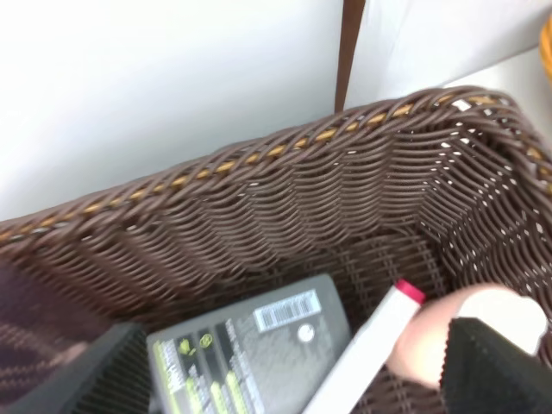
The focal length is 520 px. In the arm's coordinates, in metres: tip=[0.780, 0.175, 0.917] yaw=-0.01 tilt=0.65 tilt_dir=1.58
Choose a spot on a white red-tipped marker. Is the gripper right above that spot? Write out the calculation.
White red-tipped marker: at (366, 349)
Spot straight below the gripper: (293, 340)
Offset right in the image ≈ 0.032 m
Offset up in the image ≈ -0.005 m
Image right, in the arm's axes = (cos(yaw), sin(yaw)) = (cos(-0.01), sin(-0.01)) = (1.000, -0.010)
Image up, in the arm's axes = (-sin(yaw), cos(yaw)) = (0.010, 1.000)
Move = offset right × image right + offset up × image up = 0.032 × (1.000, -0.010) + (-0.005) × (0.010, 1.000) = (0.032, -0.005) m
New position = tip + move = (0.780, 0.175) + (0.032, -0.005) = (0.812, 0.170) m
Length of the move = √(0.032² + (-0.005)²) = 0.032 m
Lined up (within 0.02 m)? 0.032 ≥ 0.02, so no
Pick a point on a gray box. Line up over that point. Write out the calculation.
Gray box: at (251, 354)
Spot straight below the gripper: (293, 340)
Offset right in the image ≈ -0.021 m
Offset up in the image ≈ -0.006 m
Image right, in the arm's axes = (cos(yaw), sin(yaw)) = (cos(-0.01), sin(-0.01)) = (1.000, -0.010)
Image up, in the arm's axes = (-sin(yaw), cos(yaw)) = (0.010, 1.000)
Move = offset right × image right + offset up × image up = -0.021 × (1.000, -0.010) + (-0.006) × (0.010, 1.000) = (-0.021, -0.006) m
New position = tip + move = (0.780, 0.175) + (-0.021, -0.006) = (0.759, 0.169) m
Length of the move = √((-0.021)² + (-0.006)²) = 0.022 m
Lined up before the move (within 0.02 m)? 0.022 ≥ 0.02, so no
